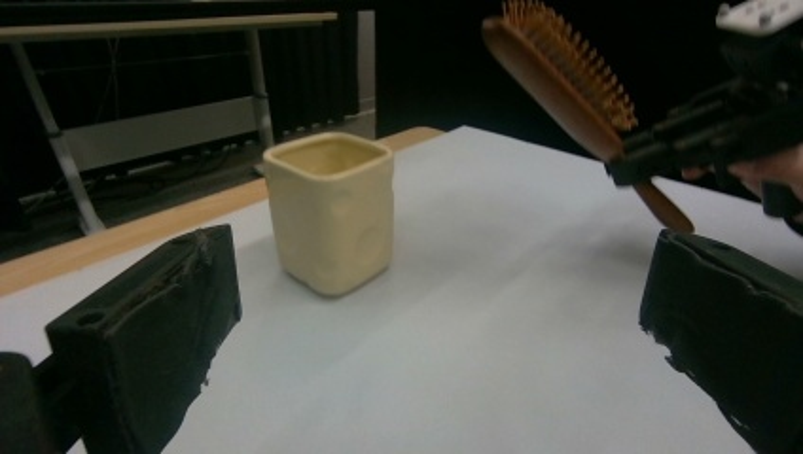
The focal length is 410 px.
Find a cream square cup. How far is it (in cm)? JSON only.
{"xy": [326, 178], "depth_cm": 27.8}
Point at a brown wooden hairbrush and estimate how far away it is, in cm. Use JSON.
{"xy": [538, 50], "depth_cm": 27.4}
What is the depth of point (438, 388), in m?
0.27
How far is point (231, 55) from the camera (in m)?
1.73
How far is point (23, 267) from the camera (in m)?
0.39
